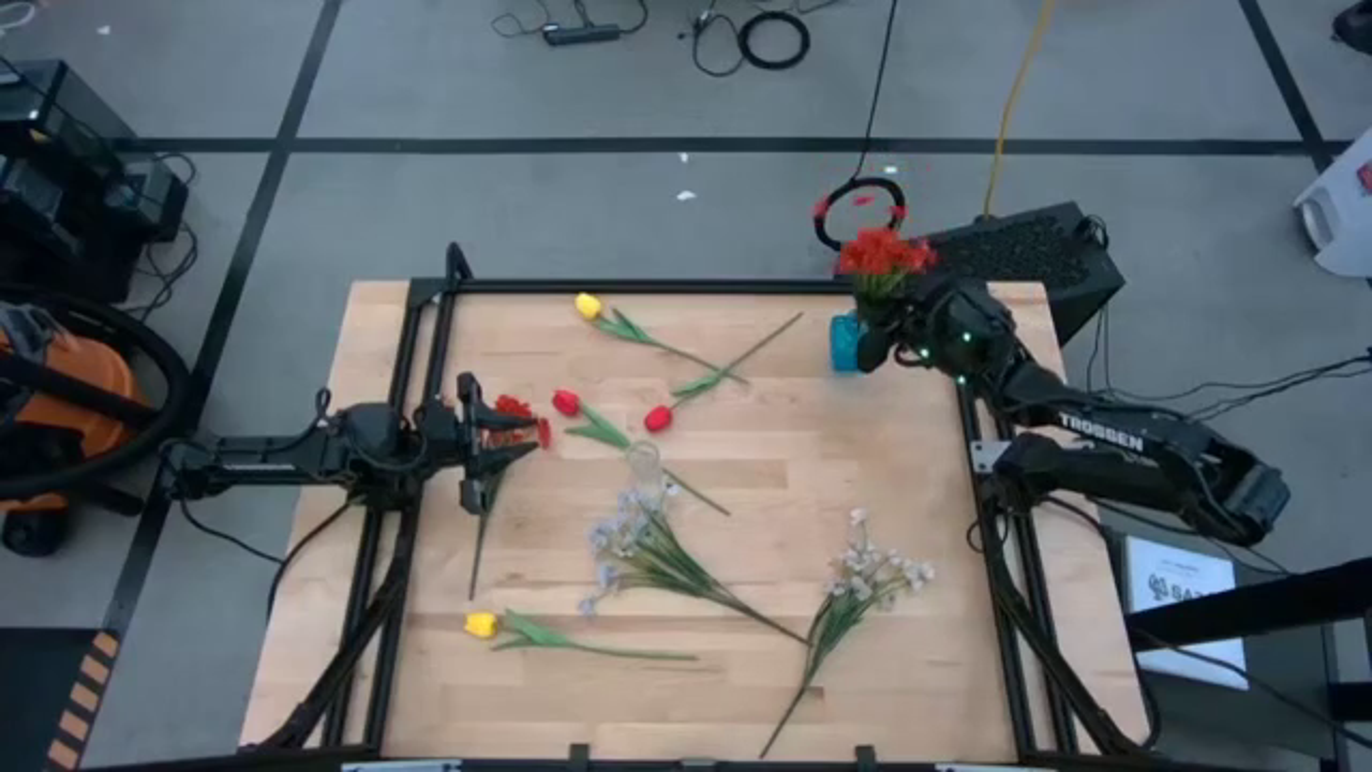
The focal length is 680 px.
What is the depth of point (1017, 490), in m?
0.914
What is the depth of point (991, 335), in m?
0.791
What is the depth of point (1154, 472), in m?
0.773
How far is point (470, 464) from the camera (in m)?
0.852
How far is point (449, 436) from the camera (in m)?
0.806
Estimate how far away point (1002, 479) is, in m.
0.921
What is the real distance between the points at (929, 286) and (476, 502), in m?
0.618
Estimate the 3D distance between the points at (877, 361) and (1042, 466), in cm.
24.9
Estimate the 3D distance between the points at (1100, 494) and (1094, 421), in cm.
13.0
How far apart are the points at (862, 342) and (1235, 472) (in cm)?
41.1
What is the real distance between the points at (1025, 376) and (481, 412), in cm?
67.3
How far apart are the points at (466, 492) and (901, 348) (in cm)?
59.6
